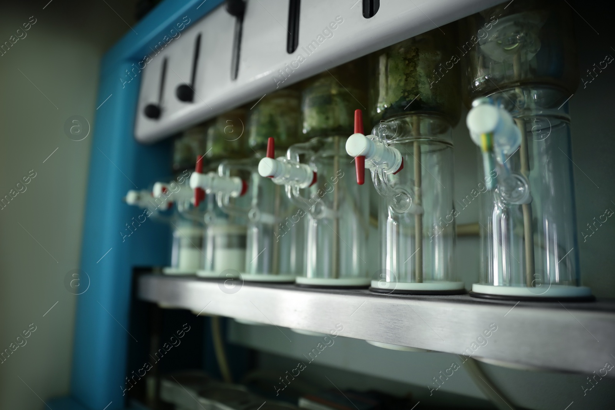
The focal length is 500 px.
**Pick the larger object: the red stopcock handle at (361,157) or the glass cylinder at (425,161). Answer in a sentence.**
I'd go with the glass cylinder.

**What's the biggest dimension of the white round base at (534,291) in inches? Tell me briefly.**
Around 2.7 inches long.

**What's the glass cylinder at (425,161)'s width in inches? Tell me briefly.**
Approximately 2.4 inches.

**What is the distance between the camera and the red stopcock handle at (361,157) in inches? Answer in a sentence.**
The depth is 12.4 inches.

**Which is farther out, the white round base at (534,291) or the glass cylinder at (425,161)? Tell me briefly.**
the glass cylinder

